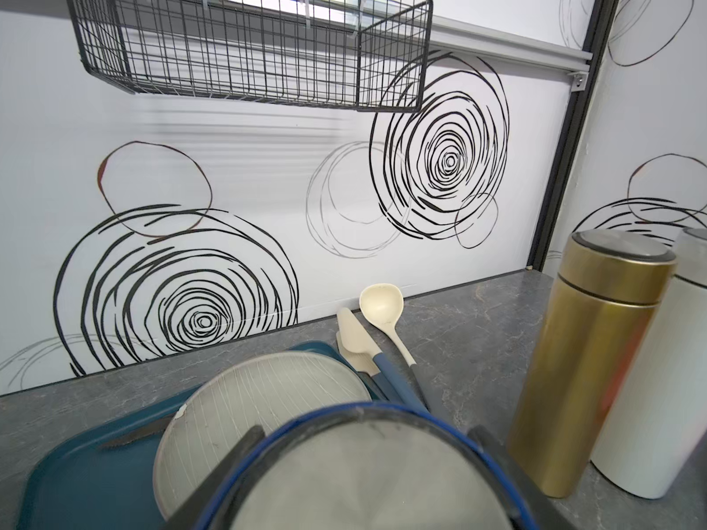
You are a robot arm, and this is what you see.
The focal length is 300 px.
The camera is separated from point x=35, y=432 by 32.7 cm.
Between point x=372, y=168 and point x=604, y=387, the distance is 41.2 cm.
Point x=96, y=213 sits 38.7 cm from the camera.
The depth of point x=89, y=382 is 38.6 cm.
Between point x=372, y=168 and point x=604, y=387, the greater distance from the camera belongs to point x=372, y=168.
Point x=187, y=60 appears at a camera distance of 35.6 cm.
The direct distance between point x=89, y=382 and point x=187, y=60 works out to 38.7 cm.
